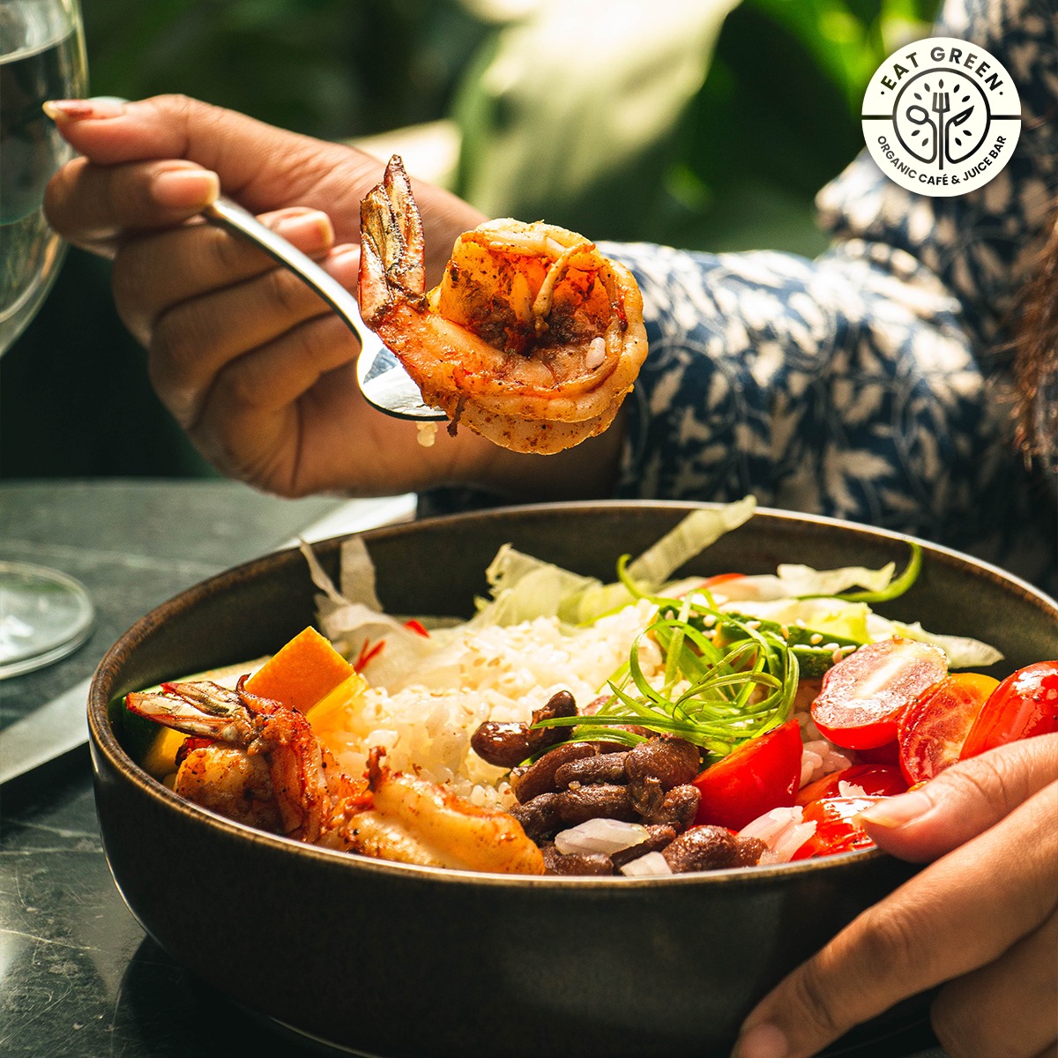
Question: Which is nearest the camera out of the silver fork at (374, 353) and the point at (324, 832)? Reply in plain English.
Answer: Looking at the silver fork at (374, 353) and the point at (324, 832), the camera sits closer to the point at (324, 832).

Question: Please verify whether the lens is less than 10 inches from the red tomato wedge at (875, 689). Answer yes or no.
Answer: no

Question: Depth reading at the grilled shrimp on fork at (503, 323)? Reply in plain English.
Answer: By my estimate, the grilled shrimp on fork at (503, 323) is 14.4 inches from the camera.

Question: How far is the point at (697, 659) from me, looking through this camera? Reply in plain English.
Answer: Measured from the camera, the point at (697, 659) is 16.3 inches away.

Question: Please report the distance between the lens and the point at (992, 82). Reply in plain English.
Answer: The camera sees the point at (992, 82) at a depth of 15.1 inches.

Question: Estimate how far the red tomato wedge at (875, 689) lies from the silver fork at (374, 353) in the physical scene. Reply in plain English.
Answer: The straight-line distance between the silver fork at (374, 353) and the red tomato wedge at (875, 689) is 4.9 inches.

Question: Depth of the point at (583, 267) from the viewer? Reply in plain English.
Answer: By my estimate, the point at (583, 267) is 14.3 inches from the camera.

